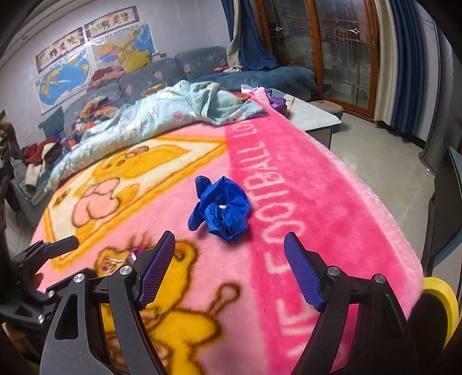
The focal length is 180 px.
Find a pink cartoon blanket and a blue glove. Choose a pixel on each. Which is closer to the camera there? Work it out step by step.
Pink cartoon blanket: at (230, 310), depth ≈ 13.3 cm
Blue glove: at (223, 207), depth ≈ 19.3 cm
Comparison: 13.3 < 19.3
Closer: pink cartoon blanket
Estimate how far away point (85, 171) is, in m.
0.445
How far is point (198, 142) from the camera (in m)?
0.372
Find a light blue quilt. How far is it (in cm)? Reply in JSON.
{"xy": [178, 106], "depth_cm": 45.2}
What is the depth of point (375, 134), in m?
1.240
